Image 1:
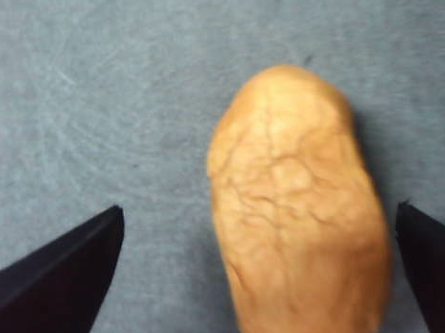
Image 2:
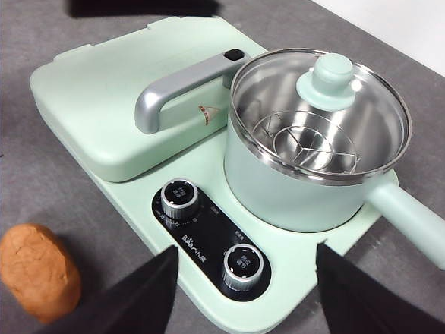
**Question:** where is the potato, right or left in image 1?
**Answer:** Right

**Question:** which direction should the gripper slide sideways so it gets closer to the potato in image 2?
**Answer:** Left

